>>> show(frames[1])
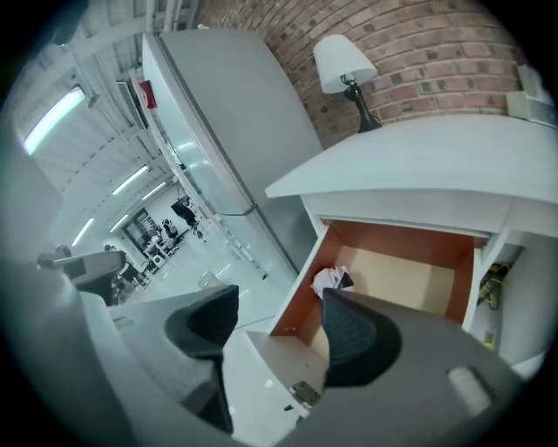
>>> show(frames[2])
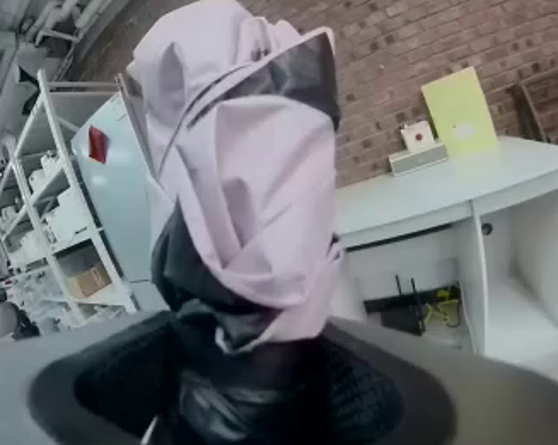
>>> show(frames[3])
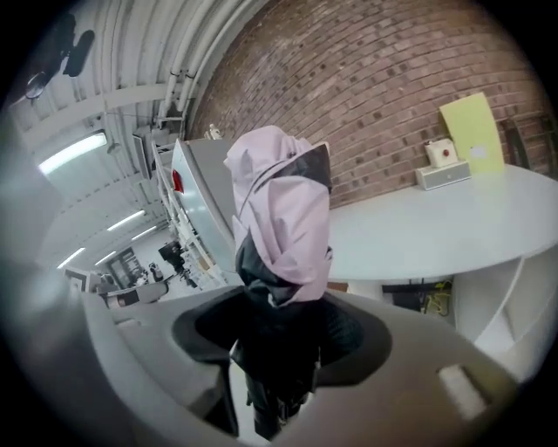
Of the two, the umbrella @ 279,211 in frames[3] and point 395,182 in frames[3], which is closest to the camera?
the umbrella @ 279,211 in frames[3]
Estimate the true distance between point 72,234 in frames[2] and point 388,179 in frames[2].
1791 mm
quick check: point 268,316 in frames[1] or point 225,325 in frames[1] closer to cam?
point 225,325 in frames[1]
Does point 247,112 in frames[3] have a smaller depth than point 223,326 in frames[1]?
nope
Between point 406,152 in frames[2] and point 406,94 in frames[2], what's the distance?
274 mm
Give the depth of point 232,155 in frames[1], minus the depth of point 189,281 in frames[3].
-3047 mm
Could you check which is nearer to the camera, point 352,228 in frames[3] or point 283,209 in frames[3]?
point 283,209 in frames[3]
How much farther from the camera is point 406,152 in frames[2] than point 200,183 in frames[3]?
462 mm
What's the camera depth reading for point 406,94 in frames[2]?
1062 mm
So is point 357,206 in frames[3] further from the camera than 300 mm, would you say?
yep
